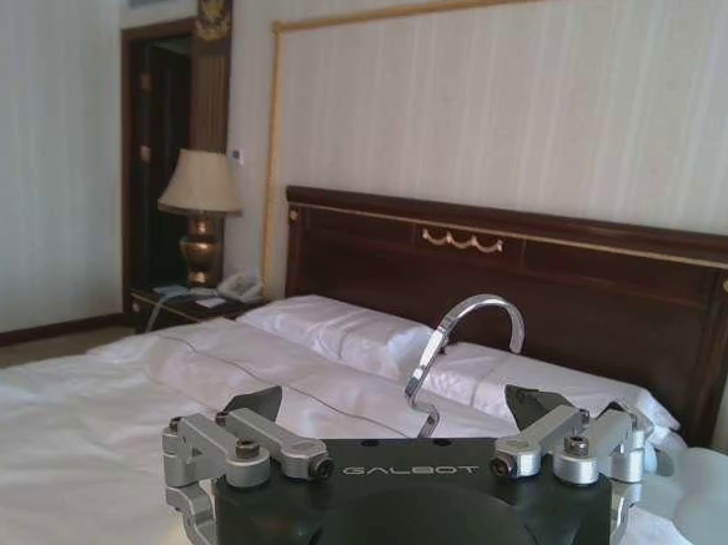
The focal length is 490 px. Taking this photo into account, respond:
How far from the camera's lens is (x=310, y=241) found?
2.463 meters

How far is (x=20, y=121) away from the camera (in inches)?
118.96

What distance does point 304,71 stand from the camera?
245.7cm

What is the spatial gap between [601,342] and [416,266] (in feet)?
2.578

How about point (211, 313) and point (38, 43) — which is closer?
point (211, 313)

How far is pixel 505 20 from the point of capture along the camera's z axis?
185.7cm

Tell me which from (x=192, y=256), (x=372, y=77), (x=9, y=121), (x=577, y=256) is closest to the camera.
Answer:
(x=577, y=256)

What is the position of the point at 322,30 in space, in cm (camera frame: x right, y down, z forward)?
(-19.7, -115.9, 236.7)

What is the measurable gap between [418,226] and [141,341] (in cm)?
117.1

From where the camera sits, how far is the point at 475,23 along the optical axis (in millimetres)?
1925

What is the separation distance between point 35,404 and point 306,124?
5.629 feet

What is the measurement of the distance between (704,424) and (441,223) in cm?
114.7

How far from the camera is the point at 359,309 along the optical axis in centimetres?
223.1

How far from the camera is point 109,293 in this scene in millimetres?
3650

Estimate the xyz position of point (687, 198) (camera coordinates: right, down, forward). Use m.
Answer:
(1.035, -0.236, 1.553)

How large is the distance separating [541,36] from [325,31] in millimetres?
1048

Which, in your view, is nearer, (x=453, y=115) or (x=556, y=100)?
(x=556, y=100)

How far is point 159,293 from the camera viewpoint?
249.7 centimetres

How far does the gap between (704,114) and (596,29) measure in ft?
1.518

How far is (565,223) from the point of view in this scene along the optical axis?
1.737 meters

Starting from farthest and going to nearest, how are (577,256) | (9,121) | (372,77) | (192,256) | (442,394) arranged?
(9,121), (192,256), (372,77), (577,256), (442,394)

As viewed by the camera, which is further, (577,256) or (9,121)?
(9,121)

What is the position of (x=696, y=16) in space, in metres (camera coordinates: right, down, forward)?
(1.031, -0.795, 1.519)
